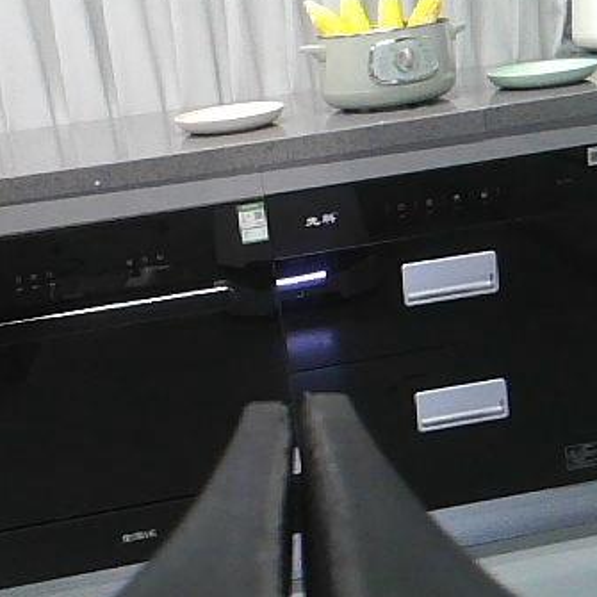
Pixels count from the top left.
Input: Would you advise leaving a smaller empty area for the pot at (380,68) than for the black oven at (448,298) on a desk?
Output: Yes
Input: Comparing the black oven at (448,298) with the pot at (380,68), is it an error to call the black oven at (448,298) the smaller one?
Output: Yes
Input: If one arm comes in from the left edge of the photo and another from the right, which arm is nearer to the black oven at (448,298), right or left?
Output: Right
